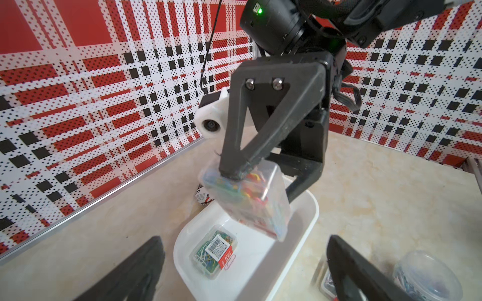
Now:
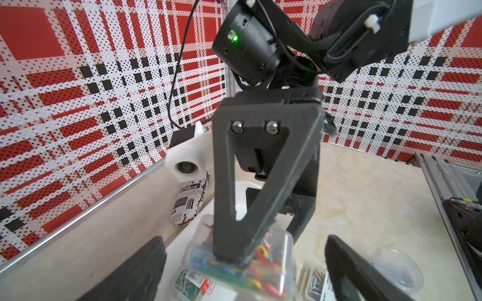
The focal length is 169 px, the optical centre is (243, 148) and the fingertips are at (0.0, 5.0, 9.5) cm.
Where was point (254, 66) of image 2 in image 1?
[277, 38]
